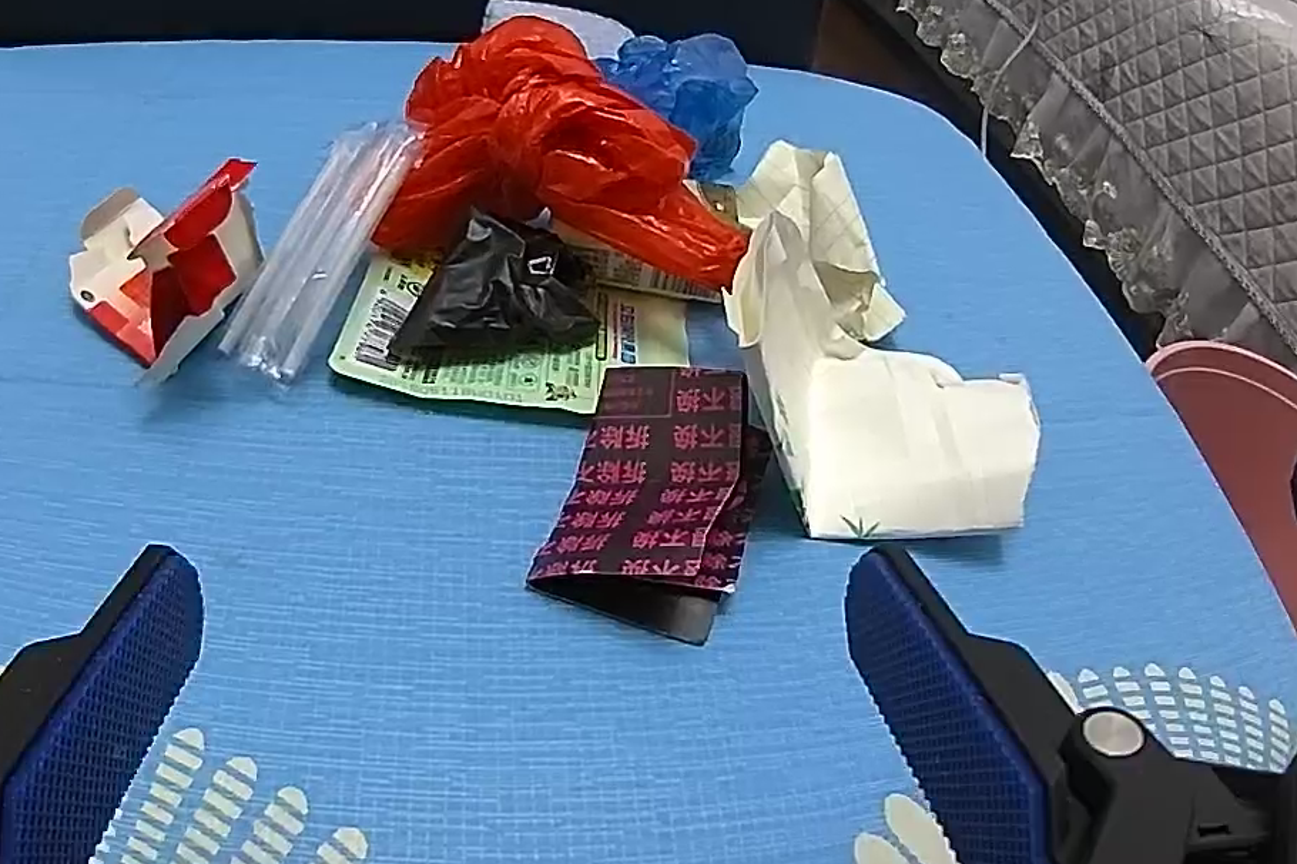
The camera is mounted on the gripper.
blue bag (x, y) = (693, 83)
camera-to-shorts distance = Shorts not visible
pixel of the red-and-white carton = (171, 273)
the dark patterned pouch depth = 0.239 meters
black wrapper (x, y) = (508, 288)
